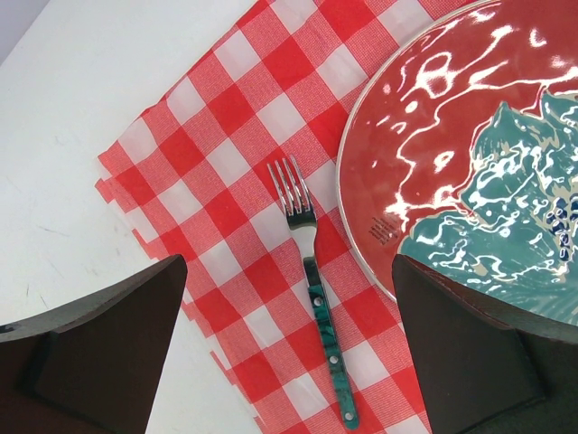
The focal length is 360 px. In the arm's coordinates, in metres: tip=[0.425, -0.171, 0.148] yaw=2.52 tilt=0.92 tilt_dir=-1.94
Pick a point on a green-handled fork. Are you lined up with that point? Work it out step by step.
Green-handled fork: at (305, 240)
Spot straight below the gripper: (341, 244)
Error right in the picture ≈ -0.028 m
Error up in the picture ≈ 0.002 m
Picture right, in the arm's axes = (cos(yaw), sin(yaw)) = (cos(2.52), sin(2.52)) = (-0.813, 0.582)
Picture up, in the arm's axes = (-sin(yaw), cos(yaw)) = (-0.582, -0.813)
Move = error right × picture right + error up × picture up = -0.028 × (-0.813, 0.582) + 0.002 × (-0.582, -0.813) = (0.022, -0.018) m
New position = tip + move = (0.425, -0.171) + (0.022, -0.018) = (0.447, -0.189) m
Length of the move = √(0.022² + (-0.018)²) = 0.028 m
Lined up (within 0.02 m)? 0.028 ≥ 0.02, so no
